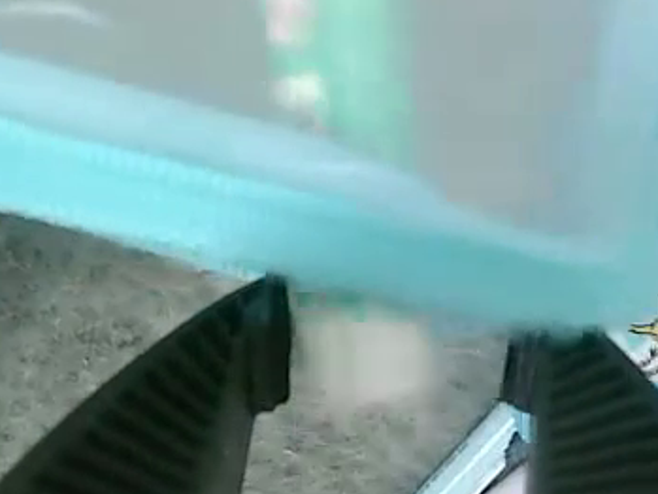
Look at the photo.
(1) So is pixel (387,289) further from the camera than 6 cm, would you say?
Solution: yes
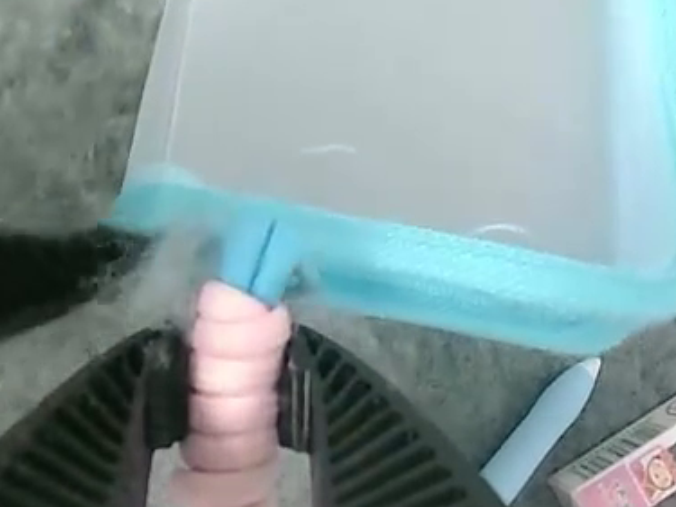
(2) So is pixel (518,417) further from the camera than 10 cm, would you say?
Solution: yes
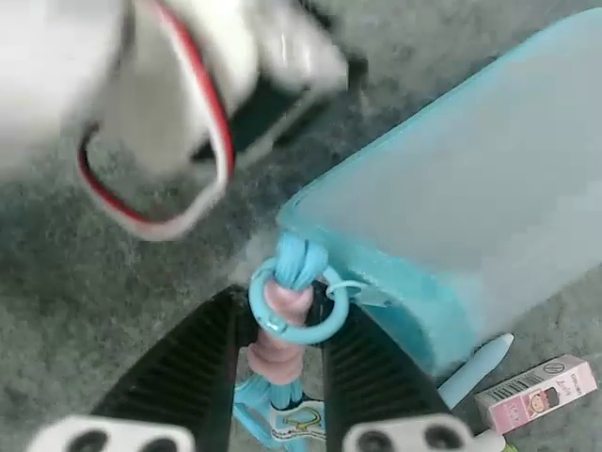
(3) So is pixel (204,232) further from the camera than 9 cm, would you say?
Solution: yes
